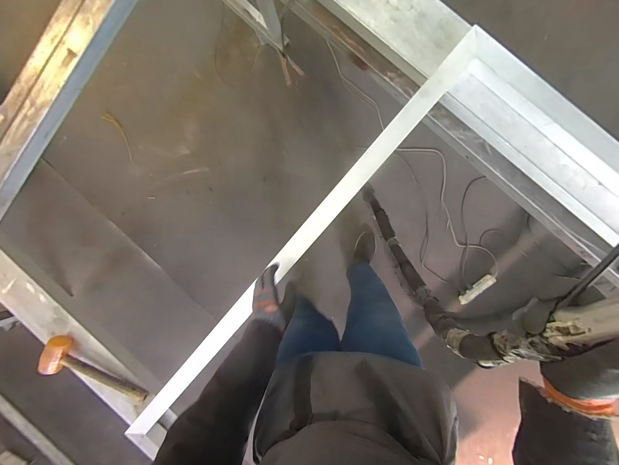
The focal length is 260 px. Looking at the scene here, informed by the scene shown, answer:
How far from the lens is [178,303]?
4.671 feet

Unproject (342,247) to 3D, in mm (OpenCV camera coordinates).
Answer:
(164, 75, 1289)

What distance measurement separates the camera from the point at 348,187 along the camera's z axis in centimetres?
64.0

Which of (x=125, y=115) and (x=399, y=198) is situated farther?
(x=125, y=115)

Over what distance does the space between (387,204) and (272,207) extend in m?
0.571

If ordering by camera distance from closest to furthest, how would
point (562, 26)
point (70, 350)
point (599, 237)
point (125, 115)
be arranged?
point (599, 237)
point (70, 350)
point (562, 26)
point (125, 115)

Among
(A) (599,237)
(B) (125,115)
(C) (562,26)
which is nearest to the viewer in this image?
(A) (599,237)

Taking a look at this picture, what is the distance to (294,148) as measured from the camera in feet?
4.181

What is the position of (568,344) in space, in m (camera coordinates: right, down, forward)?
(0.270, 0.116, 0.271)

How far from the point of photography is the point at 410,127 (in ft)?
2.087

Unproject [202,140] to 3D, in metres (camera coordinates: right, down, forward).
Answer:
(-0.564, -0.485, 1.376)

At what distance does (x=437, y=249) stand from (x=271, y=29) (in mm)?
1175

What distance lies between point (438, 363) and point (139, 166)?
1869 millimetres

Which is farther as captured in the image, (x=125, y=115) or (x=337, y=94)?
(x=125, y=115)

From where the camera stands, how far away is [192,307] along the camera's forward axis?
1410mm

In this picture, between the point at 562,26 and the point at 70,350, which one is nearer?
the point at 70,350

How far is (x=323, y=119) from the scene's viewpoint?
4.138 feet

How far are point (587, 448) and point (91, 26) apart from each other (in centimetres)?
137.3

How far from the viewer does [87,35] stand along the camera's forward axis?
80.2cm

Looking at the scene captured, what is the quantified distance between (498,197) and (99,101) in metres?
2.051

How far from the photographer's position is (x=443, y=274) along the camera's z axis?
4.269 ft

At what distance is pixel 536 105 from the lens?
575 millimetres

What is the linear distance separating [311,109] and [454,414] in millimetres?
1198
